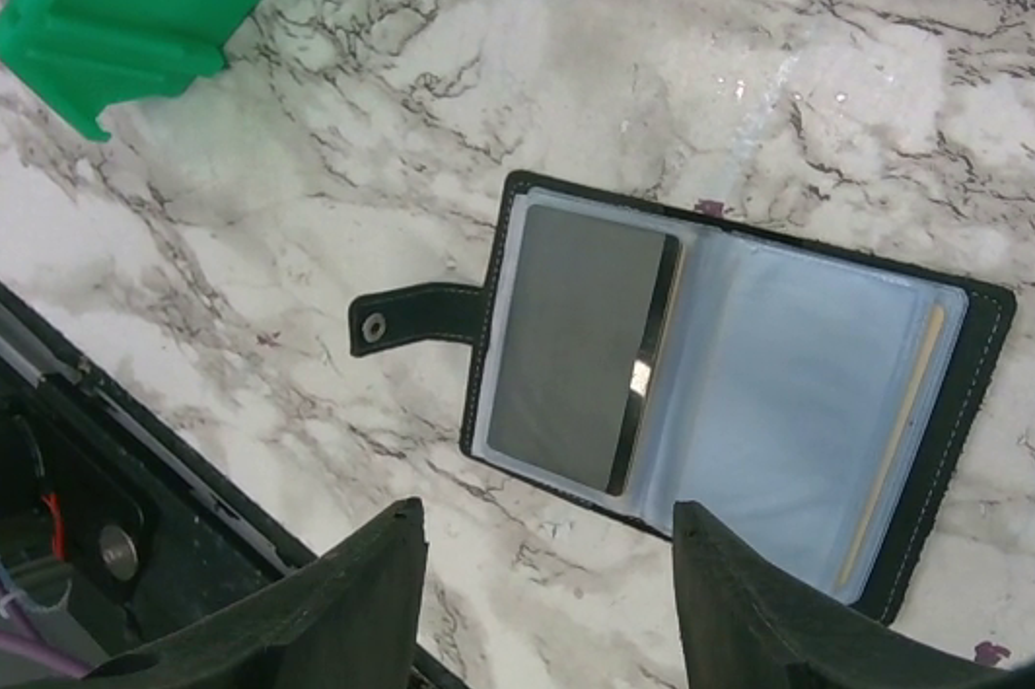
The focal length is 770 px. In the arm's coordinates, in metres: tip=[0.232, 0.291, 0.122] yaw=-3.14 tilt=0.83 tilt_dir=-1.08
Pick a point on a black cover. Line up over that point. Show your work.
Black cover: pixel (411, 310)
Spot straight below the gripper: (703, 434)
Gap right in the picture ≈ -0.098 m
Gap up in the picture ≈ 0.038 m
Picture right, in the arm's axes = (cos(yaw), sin(yaw)) = (cos(-3.14), sin(-3.14)) = (-1.000, -0.002)
Picture up, in the arm's axes = (-sin(yaw), cos(yaw)) = (0.002, -1.000)
Move = gap right × picture right + gap up × picture up = -0.098 × (-1.000, -0.002) + 0.038 × (0.002, -1.000) = (0.098, -0.038) m
Goal = tip + move = (0.232, 0.291) + (0.098, -0.038) = (0.330, 0.253) m
Distance to move = √(0.098² + (-0.038)²) = 0.105 m
Lined up to begin with (within 0.02 m)? 0.105 ≥ 0.02, so no
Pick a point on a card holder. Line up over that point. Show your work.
Card holder: pixel (668, 355)
Spot straight below the gripper: (703, 434)
Gap right in the picture ≈ -0.012 m
Gap up in the picture ≈ 0.024 m
Picture right, in the arm's axes = (cos(yaw), sin(yaw)) = (cos(-3.14), sin(-3.14)) = (-1.000, -0.002)
Picture up, in the arm's axes = (-sin(yaw), cos(yaw)) = (0.002, -1.000)
Move = gap right × picture right + gap up × picture up = -0.012 × (-1.000, -0.002) + 0.024 × (0.002, -1.000) = (0.012, -0.024) m
Goal = tip + move = (0.232, 0.291) + (0.012, -0.024) = (0.244, 0.267) m
Distance to move = √(0.012² + (-0.024)²) = 0.027 m
Lined up to begin with (within 0.02 m)? 0.027 ≥ 0.02, so no
